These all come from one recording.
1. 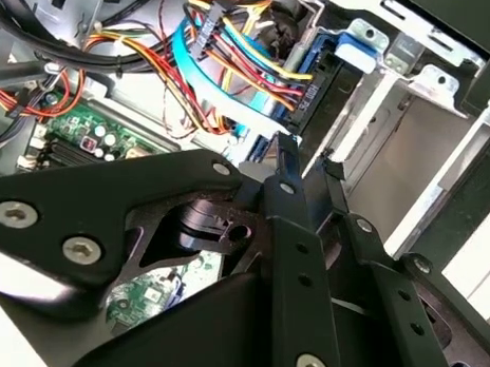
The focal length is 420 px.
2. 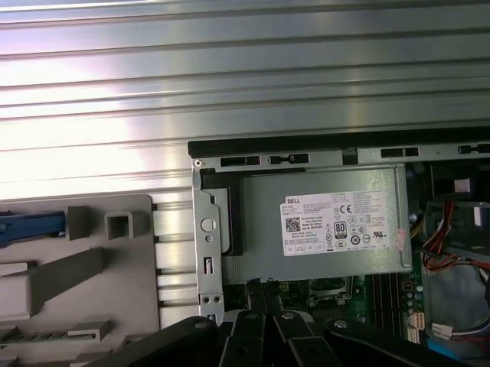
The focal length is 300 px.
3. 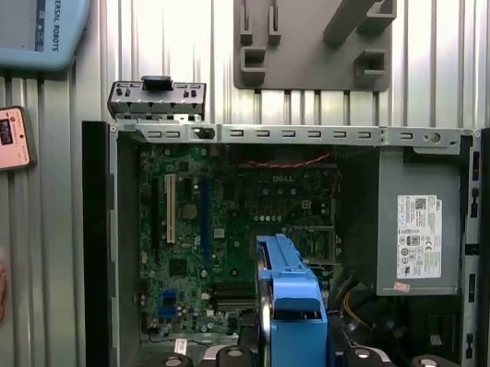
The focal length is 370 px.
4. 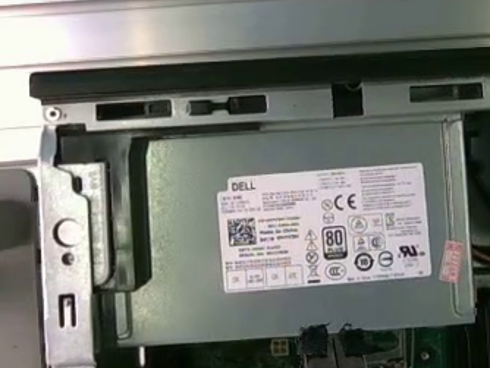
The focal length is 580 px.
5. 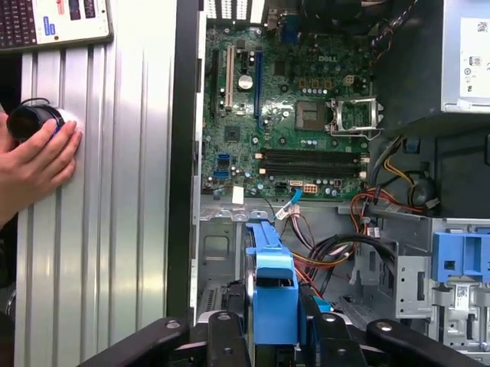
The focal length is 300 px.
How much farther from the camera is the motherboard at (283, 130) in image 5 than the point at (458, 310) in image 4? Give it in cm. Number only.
23.3
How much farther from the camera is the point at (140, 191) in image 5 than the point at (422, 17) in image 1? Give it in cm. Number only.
29.6
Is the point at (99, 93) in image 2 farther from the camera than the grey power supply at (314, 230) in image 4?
yes
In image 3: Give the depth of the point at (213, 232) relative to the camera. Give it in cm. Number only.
46.8
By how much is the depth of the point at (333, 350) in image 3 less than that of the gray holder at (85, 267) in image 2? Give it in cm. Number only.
20.1
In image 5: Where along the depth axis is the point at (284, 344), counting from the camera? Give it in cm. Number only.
14.2
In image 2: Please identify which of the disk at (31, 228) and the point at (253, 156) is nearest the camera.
point at (253, 156)
